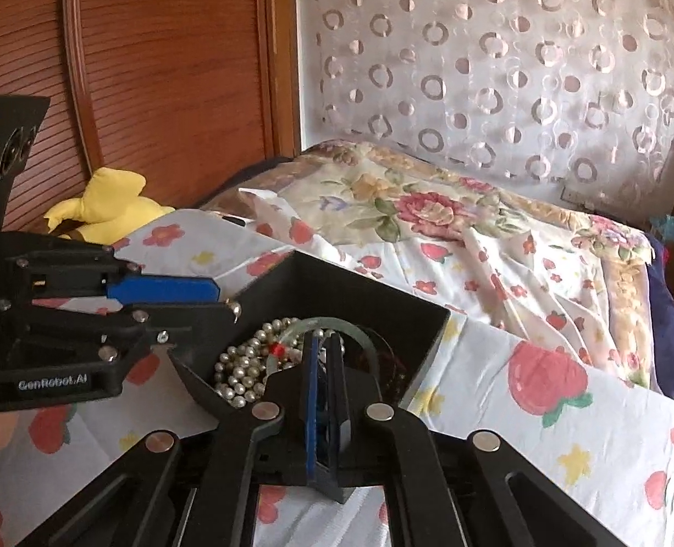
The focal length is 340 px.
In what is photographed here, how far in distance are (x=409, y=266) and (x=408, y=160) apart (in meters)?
0.652

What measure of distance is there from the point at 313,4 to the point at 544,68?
4.643ft

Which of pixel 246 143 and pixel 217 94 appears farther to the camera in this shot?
pixel 246 143

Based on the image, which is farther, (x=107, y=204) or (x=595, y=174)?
(x=595, y=174)

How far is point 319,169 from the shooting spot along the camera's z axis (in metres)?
1.116

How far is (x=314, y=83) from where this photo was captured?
77.16 inches

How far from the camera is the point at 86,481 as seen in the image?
0.488 ft

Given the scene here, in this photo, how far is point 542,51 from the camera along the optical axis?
120.4cm

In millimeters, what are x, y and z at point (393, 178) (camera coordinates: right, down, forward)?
(198, -330, 1135)

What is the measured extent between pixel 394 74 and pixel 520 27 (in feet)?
2.633

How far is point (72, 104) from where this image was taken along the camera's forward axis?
56.0 cm

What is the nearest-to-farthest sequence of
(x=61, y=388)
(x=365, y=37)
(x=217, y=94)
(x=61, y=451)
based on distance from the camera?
1. (x=61, y=388)
2. (x=61, y=451)
3. (x=217, y=94)
4. (x=365, y=37)

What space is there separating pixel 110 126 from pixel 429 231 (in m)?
0.891

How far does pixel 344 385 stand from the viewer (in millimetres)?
92

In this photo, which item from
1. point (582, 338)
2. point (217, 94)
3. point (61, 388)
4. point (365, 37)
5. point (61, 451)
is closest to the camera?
point (61, 388)

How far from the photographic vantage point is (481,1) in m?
1.197

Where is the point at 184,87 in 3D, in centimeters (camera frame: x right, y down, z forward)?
(-44.3, -54.7, 81.2)

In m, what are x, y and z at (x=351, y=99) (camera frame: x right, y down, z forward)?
(0.100, -1.080, 1.914)

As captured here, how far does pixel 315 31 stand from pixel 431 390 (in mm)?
2205

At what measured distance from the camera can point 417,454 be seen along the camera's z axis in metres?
0.064

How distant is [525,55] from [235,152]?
150.6 centimetres

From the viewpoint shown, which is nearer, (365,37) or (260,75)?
(260,75)

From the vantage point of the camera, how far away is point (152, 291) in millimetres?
152
